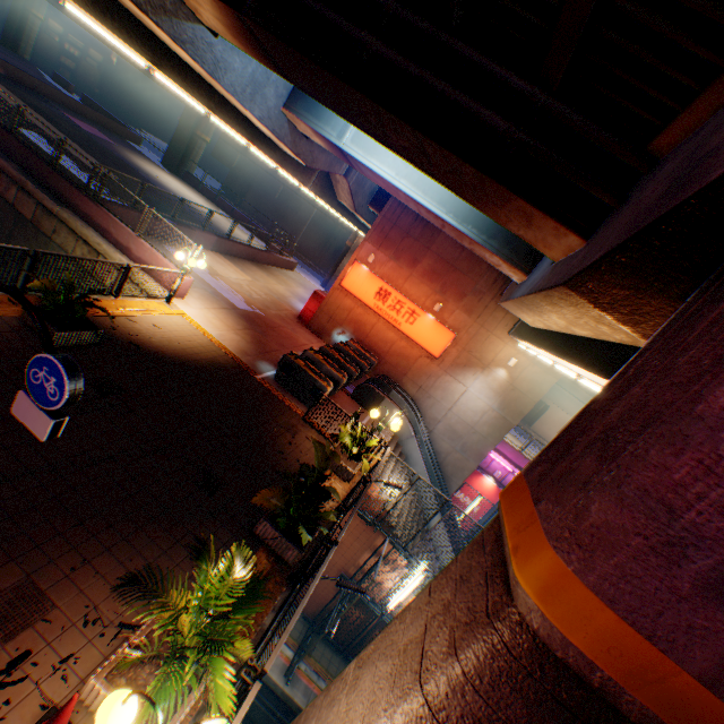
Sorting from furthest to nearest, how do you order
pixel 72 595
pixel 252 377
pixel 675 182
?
pixel 252 377
pixel 72 595
pixel 675 182

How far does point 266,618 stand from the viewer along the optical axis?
5.97m

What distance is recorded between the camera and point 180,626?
14.3 feet

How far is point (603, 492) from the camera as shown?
221 centimetres

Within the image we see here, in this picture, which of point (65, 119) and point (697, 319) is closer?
point (697, 319)

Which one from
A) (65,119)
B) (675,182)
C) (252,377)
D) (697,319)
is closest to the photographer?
(697,319)

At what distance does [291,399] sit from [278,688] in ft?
28.9

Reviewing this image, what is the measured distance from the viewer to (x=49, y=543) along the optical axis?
5.03 meters

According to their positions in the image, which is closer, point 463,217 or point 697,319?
point 697,319

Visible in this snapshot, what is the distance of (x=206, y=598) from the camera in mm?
4180

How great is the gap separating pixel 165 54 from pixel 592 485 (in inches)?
520

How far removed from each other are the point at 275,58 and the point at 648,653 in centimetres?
1012

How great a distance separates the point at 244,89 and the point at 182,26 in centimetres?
241

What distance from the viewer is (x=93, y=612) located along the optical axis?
185 inches

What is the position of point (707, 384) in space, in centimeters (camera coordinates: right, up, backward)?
(196, -13, -205)

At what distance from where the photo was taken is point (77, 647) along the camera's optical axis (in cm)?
435

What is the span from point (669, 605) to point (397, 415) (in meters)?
13.7

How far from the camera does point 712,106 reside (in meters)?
3.87

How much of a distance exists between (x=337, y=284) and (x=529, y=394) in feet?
38.2

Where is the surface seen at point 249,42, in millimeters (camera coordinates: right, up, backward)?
(-2372, 6735, -7629)

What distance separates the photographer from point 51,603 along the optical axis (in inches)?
179

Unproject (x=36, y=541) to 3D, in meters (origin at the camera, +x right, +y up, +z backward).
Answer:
(-4.46, -2.46, -4.97)

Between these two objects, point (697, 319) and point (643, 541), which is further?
point (697, 319)
